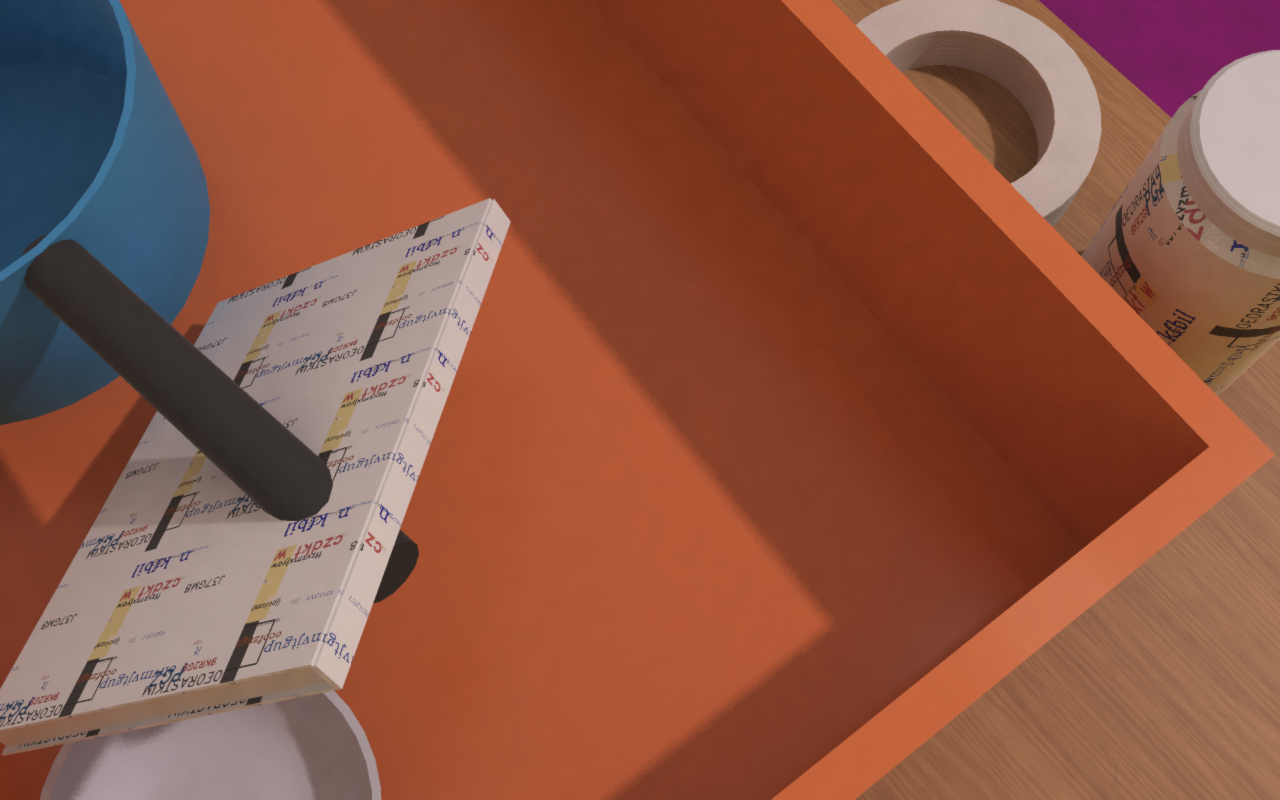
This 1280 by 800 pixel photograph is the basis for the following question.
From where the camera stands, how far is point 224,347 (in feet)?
1.61

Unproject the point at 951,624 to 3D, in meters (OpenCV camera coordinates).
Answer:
(0.112, 0.081, 0.491)

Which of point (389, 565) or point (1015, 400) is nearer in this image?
point (389, 565)

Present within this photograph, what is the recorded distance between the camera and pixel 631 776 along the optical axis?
47.2cm

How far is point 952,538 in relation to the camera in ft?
1.65

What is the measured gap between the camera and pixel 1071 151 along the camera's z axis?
21.20 inches

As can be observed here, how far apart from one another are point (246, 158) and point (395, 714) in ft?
0.78

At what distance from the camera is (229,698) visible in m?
0.36

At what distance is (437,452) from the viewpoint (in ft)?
1.69

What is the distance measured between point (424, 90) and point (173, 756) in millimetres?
282

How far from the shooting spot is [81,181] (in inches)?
21.76

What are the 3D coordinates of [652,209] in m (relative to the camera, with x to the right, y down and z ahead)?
(0.005, -0.077, 0.553)

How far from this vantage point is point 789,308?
53.7cm

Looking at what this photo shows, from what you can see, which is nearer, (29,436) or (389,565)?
(389,565)

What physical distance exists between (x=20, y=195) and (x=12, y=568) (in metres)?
0.15

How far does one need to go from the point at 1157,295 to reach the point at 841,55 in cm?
13.3

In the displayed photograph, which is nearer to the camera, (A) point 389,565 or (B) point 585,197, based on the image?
(A) point 389,565

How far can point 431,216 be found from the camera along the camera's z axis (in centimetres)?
55.2

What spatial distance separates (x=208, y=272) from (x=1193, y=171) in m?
0.36

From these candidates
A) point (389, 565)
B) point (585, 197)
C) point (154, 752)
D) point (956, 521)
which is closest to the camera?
point (389, 565)

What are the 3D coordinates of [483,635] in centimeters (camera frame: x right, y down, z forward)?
(-5.6, 8.4, 49.0)

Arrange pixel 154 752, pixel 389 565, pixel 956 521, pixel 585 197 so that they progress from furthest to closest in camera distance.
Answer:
pixel 585 197, pixel 956 521, pixel 154 752, pixel 389 565

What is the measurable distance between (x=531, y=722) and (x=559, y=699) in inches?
0.49
